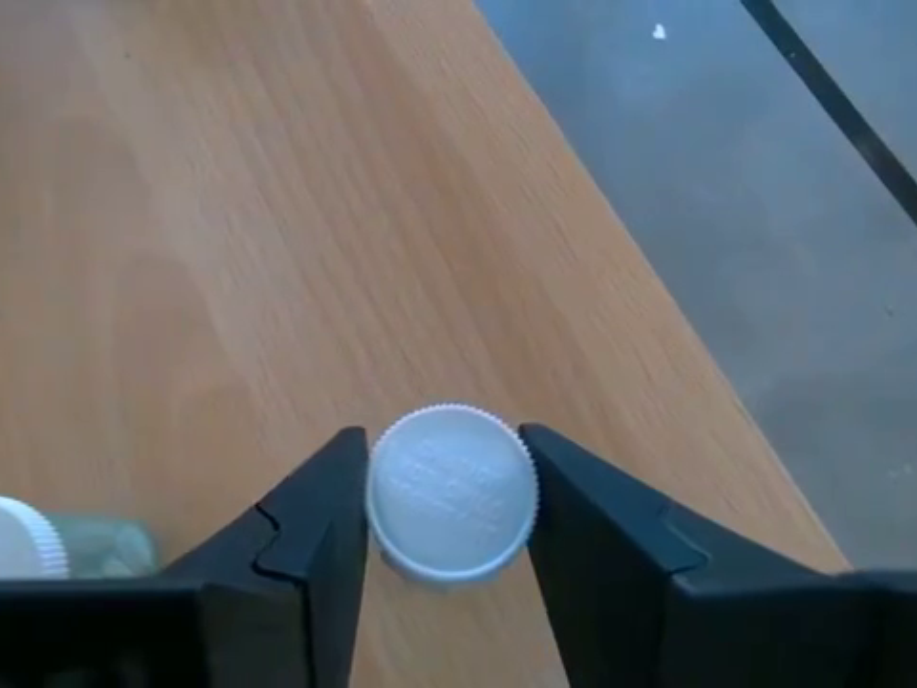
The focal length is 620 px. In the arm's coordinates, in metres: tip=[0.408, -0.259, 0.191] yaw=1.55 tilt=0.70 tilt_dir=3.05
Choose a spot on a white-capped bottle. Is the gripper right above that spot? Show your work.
White-capped bottle: at (451, 494)
Where the gripper would land: (453, 450)
Gap right in the image: about -0.003 m
Gap up in the image: about -0.009 m
Image right, in the arm's axes = (cos(yaw), sin(yaw)) = (cos(1.55), sin(1.55)) = (0.021, 1.000)
Image up, in the arm's axes = (-sin(yaw), cos(yaw)) = (-1.000, 0.021)
Move = gap right * image right + gap up * image up = -0.003 * (0.021, 1.000) + (-0.009) * (-1.000, 0.021) = (0.009, -0.003) m
Target = tip + move = (0.408, -0.259) + (0.009, -0.003) = (0.417, -0.262) m
Length of the move = sqrt(0.009^2 + (-0.003)^2) = 0.009 m
Lined up (within 0.02 m)? 0.009 < 0.02, so yes
